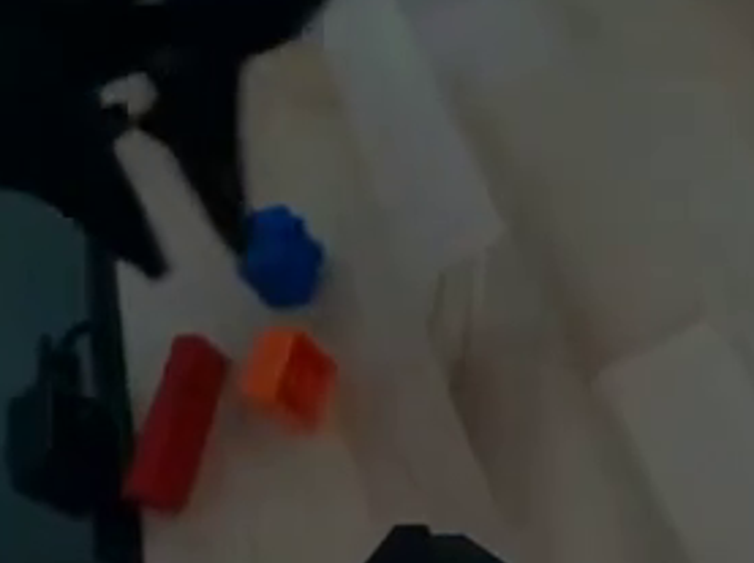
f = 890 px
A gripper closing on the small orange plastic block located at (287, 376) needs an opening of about 37 mm.
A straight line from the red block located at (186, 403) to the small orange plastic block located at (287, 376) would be 58 mm long.
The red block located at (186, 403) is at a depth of 383 mm.
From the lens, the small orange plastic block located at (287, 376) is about 348 mm away.
